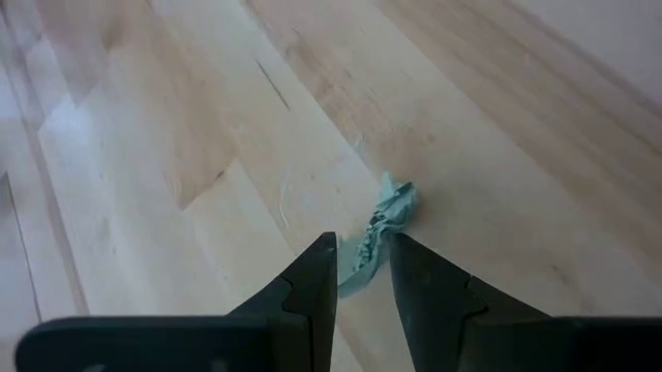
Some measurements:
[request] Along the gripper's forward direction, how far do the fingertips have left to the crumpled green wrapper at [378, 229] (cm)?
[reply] roughly 0.8 cm
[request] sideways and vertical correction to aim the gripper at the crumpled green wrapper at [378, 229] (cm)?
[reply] right 0.5 cm, up 0.2 cm
